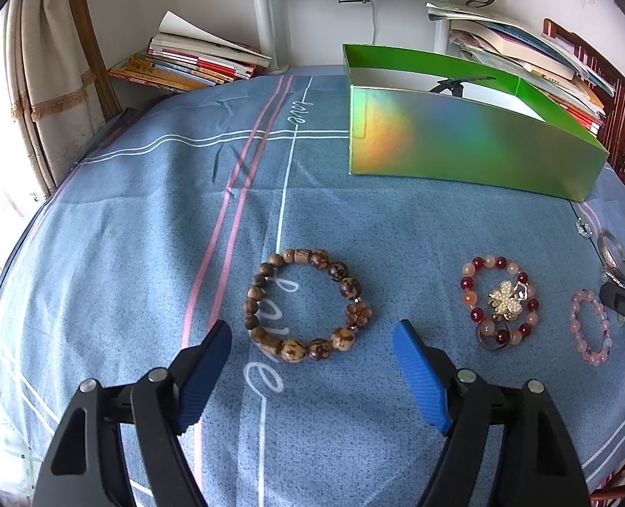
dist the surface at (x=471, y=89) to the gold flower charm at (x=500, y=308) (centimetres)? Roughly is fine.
Roughly 33 cm in a straight line.

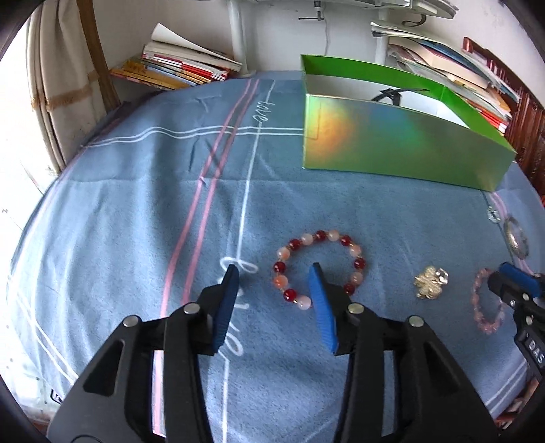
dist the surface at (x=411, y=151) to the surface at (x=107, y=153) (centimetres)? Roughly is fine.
Roughly 41 cm in a straight line.

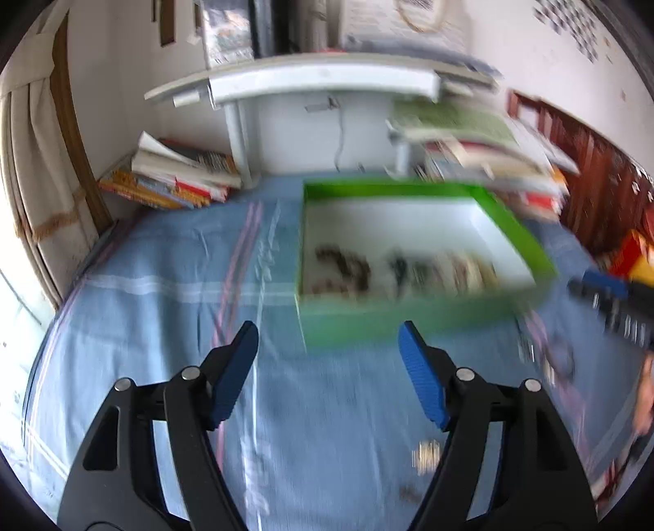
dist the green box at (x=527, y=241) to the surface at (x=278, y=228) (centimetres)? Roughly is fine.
Roughly 35 cm in a straight line.

